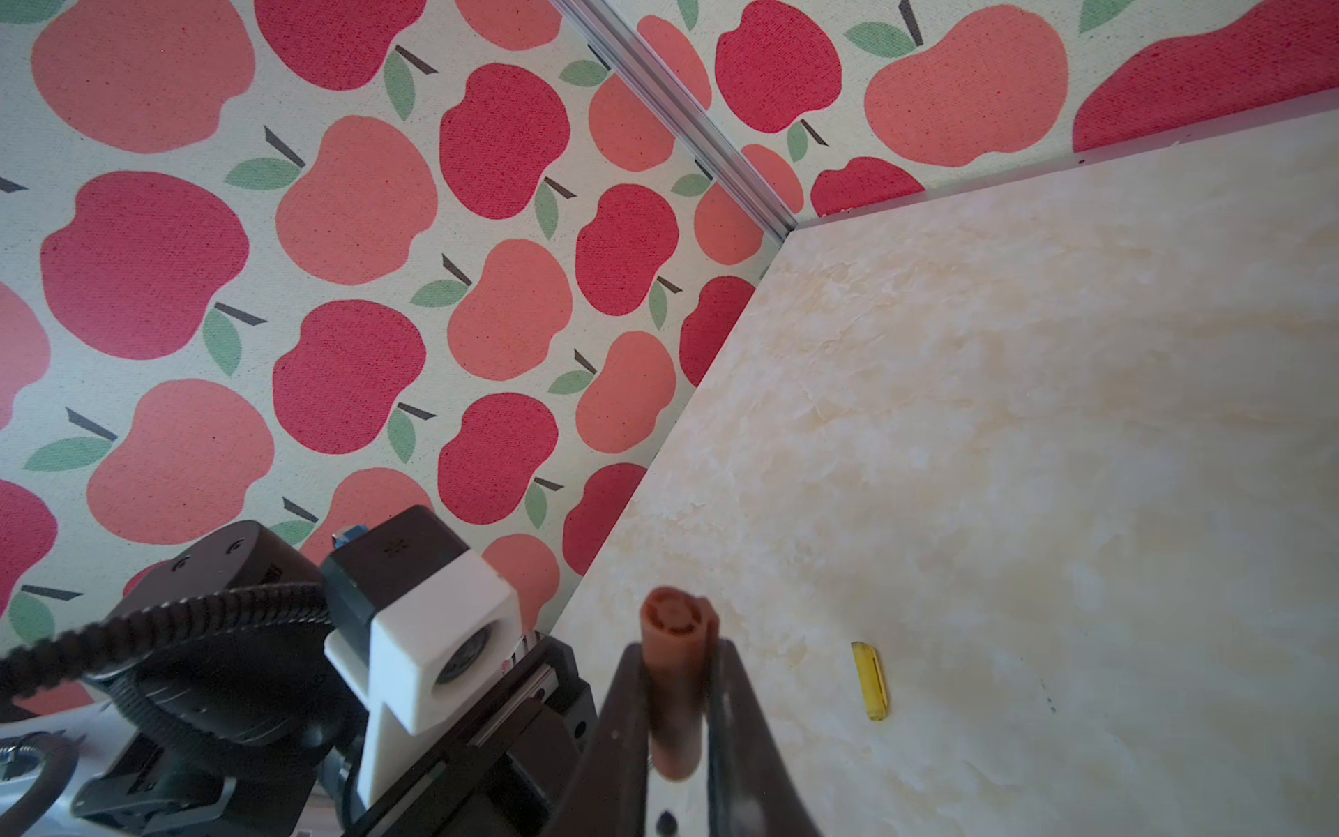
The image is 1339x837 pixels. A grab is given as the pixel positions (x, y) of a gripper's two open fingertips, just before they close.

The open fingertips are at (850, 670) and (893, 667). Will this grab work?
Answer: Yes

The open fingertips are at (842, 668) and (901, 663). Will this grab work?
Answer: Yes

